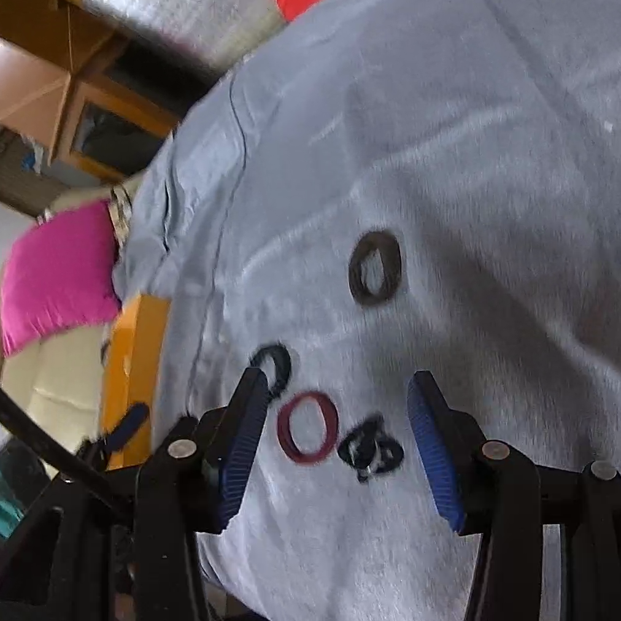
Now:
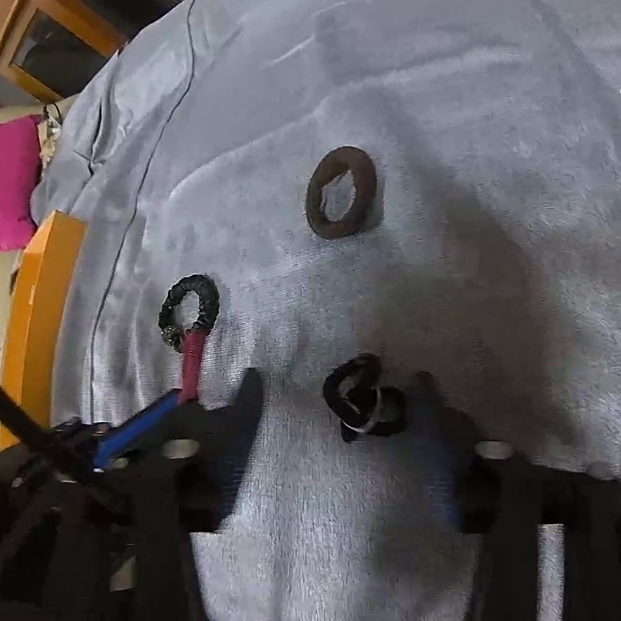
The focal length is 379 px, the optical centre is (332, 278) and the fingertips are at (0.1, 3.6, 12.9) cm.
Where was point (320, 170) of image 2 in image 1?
[357, 251]
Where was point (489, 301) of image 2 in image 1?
[493, 349]
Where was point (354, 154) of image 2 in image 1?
[381, 237]
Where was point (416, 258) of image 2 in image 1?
[437, 317]
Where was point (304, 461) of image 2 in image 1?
[362, 487]
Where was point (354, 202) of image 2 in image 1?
[384, 277]
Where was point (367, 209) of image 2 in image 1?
[396, 280]
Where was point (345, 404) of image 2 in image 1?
[391, 440]
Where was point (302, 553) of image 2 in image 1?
[361, 561]
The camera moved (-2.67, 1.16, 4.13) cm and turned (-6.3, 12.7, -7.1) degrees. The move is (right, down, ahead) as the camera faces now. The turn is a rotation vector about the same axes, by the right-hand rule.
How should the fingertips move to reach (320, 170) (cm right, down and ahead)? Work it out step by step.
Same point in image 1: (357, 251)
Lens distortion: small
Corrected for the turn = (357, 251) rotated by (6.3, -12.7, 7.1) degrees = (278, 206)
Parallax in x = 278 - 320 = -42 px
Pixels from centre = 278 - 332 = -54 px
Depth = (focal length × move right - pixels from centre × move ahead) / parallax = (379 × (-2.67) - (-54) × 4.13) / (-42) = (-1011.93 - (-223.02)) / (-42) = -788.91 / (-42) = 18.8 cm
Right of the camera ≈ -0.6 cm
Down from the camera ≈ -5.5 cm
Offset = (right, down, depth) - fingertips = (-0.6, -5.5, 18.8) - (0.1, 3.6, 12.9) = (-0.7, -9.1, 5.9) cm
Is that point where the fingertips would close? no
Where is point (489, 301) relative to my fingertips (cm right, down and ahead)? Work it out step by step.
Same point in image 1: (493, 349)
Lens distortion: large, but it has little effect on this depth
Corrected for the turn = (493, 349) rotated by (6.3, -12.7, 7.1) degrees = (393, 316)
Parallax in x = 393 - 489 = -96 px
Pixels from centre = 393 - 332 = 61 px
Depth = (focal length × move right - pixels from centre × move ahead) / parallax = (379 × (-2.67) - 61 × 4.13) / (-96) = (-1011.93 - 251.93) / (-96) = -1263.86 / (-96) = 13.2 cm
Right of the camera ≈ 5.8 cm
Down from the camera ≈ 0.9 cm
Offset = (right, down, depth) - fingertips = (5.8, 0.9, 13.2) - (0.1, 3.6, 12.9) = (5.7, -2.7, 0.3) cm
Is that point where the fingertips would close? no
